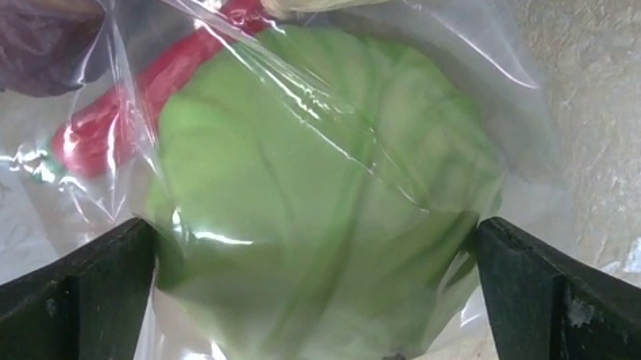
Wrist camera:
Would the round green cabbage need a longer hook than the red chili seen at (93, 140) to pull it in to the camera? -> no
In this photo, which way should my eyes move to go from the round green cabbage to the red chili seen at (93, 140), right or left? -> left
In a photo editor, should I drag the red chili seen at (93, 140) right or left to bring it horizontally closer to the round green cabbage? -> right
